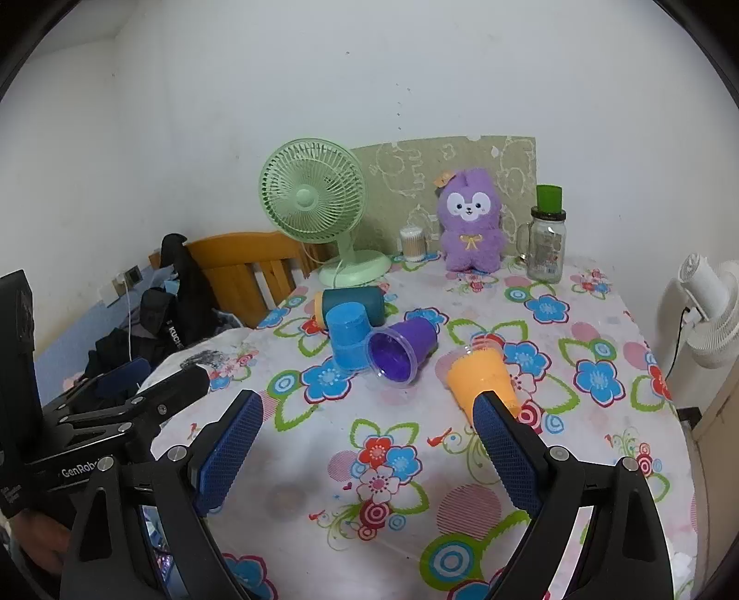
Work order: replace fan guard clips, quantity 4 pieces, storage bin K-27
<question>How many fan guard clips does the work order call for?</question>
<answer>4 pieces</answer>
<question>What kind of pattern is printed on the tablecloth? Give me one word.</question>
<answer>Floral</answer>
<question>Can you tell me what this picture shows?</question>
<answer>Black grippers reach toward a table with a flowery cover, where colourful cups, a fan, a plush toy and a glass jar are set out.</answer>
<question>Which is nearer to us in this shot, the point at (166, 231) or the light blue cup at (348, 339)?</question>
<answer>The light blue cup at (348, 339)</answer>
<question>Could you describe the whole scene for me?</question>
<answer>A table in a plain, pale-walled room holds several colourful cups, with a green fan, a purple plush toy and a glass jar toward the back. A wooden chair and some dark items are off to the left, and a white fan is on the right. Black gripper parts fill the bottom of the view, and another black device is held by a hand at the left.</answer>
